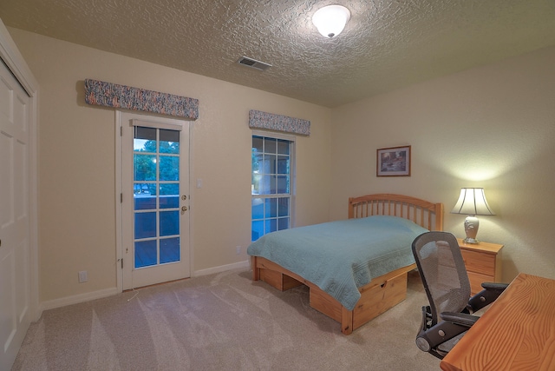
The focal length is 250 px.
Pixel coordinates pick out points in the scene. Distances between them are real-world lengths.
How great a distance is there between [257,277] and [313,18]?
2761 mm

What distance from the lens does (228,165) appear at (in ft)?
11.3

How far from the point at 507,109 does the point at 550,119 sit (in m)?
0.36

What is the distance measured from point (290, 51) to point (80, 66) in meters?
2.13

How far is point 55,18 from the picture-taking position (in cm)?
208

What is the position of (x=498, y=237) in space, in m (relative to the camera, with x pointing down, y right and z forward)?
(0.58, 2.45, 2.75)

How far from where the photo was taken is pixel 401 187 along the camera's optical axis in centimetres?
360

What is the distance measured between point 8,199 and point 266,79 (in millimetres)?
2784

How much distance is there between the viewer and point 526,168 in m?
2.58

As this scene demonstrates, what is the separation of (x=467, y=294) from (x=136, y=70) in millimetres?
3540

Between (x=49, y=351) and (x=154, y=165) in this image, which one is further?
(x=154, y=165)

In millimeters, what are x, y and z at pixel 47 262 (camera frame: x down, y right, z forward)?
(742, -2214, 2381)

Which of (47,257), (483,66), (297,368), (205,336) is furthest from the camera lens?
(483,66)

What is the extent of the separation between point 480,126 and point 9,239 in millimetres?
4486

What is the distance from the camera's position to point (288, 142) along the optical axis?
4.16m

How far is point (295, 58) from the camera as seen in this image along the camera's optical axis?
2.72 m

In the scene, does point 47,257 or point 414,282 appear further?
point 414,282

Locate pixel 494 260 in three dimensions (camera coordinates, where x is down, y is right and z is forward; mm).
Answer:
(732, 2132, 2430)

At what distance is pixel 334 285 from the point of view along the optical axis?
79.1 inches

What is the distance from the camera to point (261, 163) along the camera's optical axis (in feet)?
12.8

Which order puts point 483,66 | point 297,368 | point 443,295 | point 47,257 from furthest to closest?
point 483,66 > point 47,257 > point 297,368 > point 443,295

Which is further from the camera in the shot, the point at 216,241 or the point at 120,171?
the point at 216,241

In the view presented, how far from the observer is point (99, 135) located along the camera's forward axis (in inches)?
102
